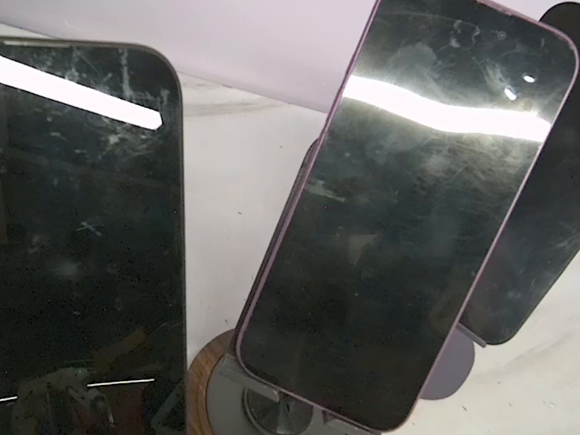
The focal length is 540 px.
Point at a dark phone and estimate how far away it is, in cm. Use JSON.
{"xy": [458, 81], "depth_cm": 18.3}
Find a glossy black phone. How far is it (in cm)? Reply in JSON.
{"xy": [29, 145], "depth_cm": 12.7}
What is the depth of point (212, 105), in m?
0.425
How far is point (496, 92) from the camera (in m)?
0.183
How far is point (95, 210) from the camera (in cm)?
13.6
